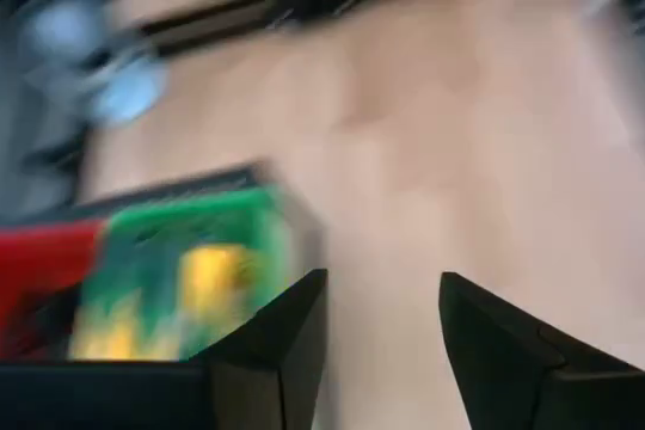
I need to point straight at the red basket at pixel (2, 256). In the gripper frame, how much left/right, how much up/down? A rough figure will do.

Go 28 cm to the left and 8 cm down.

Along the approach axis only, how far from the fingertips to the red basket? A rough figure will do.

18 cm in the pointing direction.

